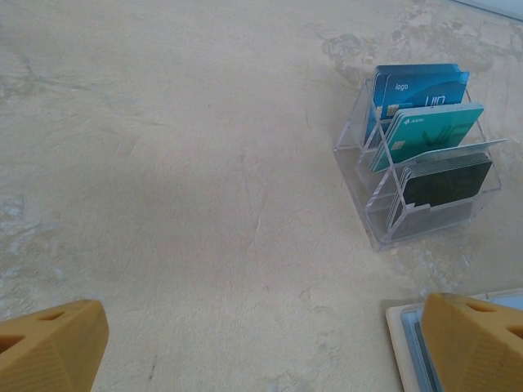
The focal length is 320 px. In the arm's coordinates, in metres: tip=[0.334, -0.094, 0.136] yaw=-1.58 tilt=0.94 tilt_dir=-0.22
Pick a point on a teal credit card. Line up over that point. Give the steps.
Teal credit card: at (418, 131)
Going straight down, the gripper lands at: (206, 331)
Gap right in the image ≈ 0.141 m
Gap up in the image ≈ 0.138 m
Image right, in the arm's axes = (cos(yaw), sin(yaw)) = (cos(-1.58), sin(-1.58)) = (-0.009, -1.000)
Image up, in the arm's axes = (-sin(yaw), cos(yaw)) = (1.000, -0.009)
Move = gap right × image right + gap up × image up = 0.141 × (-0.009, -1.000) + 0.138 × (1.000, -0.009) = (0.137, -0.142) m
Target = tip + move = (0.334, -0.094) + (0.137, -0.142) = (0.471, -0.236) m
Length of the move = √(0.137² + (-0.142)²) = 0.197 m
Lined up already (within 0.02 m)? 0.197 ≥ 0.02, so no
